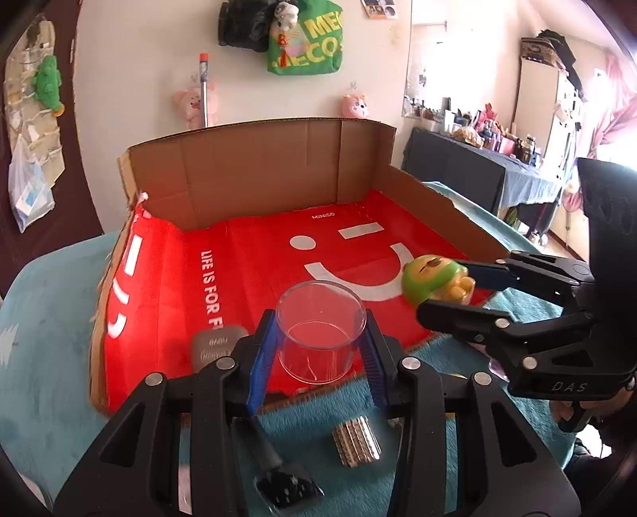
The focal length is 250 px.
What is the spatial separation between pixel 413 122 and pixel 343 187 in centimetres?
125.1

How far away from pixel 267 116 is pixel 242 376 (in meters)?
1.171

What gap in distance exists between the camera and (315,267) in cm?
26.4

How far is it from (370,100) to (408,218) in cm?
109.7

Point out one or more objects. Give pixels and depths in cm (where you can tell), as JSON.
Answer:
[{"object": "clear cup", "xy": [320, 321]}, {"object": "grey case", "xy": [218, 344], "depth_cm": 16.3}, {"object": "cardboard box", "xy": [255, 167], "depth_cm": 29.8}]

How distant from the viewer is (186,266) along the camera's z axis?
252 mm

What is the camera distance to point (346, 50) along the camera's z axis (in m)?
0.889

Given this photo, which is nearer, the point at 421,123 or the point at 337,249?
the point at 337,249

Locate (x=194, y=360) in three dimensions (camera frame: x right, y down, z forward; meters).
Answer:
(-0.088, 0.077, 0.150)

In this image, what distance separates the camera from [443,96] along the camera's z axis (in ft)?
3.878

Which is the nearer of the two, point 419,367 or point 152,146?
point 419,367

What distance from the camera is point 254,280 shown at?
0.241m

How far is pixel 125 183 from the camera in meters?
0.204

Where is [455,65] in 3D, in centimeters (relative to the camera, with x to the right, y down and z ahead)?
(91.0, -123.2, 105.5)

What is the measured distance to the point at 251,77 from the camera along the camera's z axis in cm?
85.8

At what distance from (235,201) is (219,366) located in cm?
27.6

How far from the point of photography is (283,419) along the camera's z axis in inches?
5.61

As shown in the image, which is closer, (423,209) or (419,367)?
(419,367)
